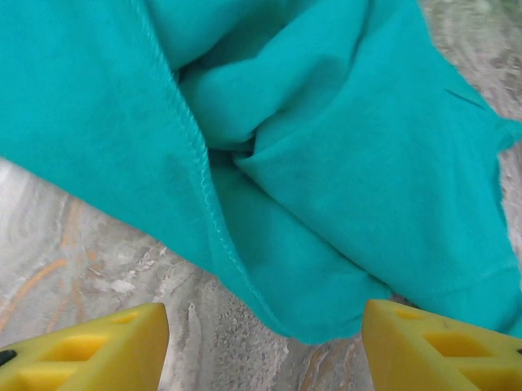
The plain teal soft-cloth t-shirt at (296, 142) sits 8.0 cm from the gripper's fingertips.
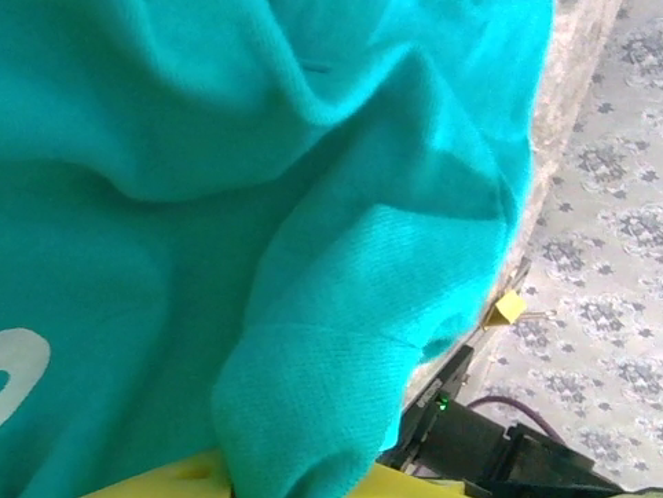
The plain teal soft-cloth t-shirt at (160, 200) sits 5.1 cm from the gripper's fingertips.
